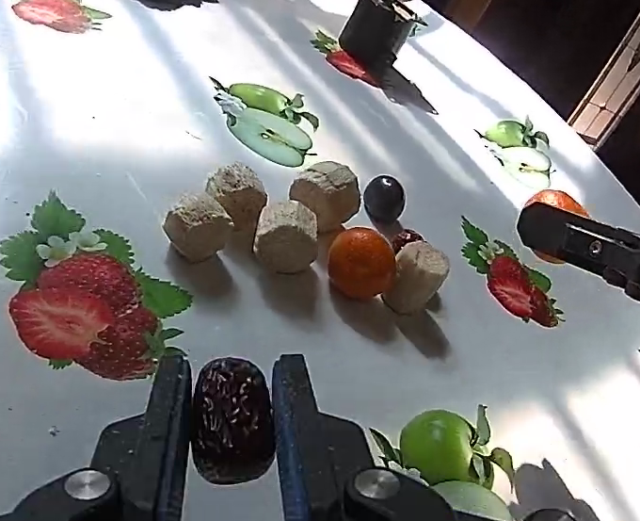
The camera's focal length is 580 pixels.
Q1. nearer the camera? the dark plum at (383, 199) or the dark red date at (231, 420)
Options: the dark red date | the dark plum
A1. the dark red date

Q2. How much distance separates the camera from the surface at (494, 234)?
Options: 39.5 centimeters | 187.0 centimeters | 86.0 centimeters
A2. 39.5 centimeters

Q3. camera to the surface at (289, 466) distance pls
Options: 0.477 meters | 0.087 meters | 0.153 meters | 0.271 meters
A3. 0.087 meters

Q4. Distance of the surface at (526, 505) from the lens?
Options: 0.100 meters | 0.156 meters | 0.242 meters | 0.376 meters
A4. 0.242 meters

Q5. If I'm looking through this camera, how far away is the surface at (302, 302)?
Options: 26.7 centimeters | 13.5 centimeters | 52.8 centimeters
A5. 26.7 centimeters

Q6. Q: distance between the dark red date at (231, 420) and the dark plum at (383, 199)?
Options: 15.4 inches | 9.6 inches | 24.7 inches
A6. 9.6 inches

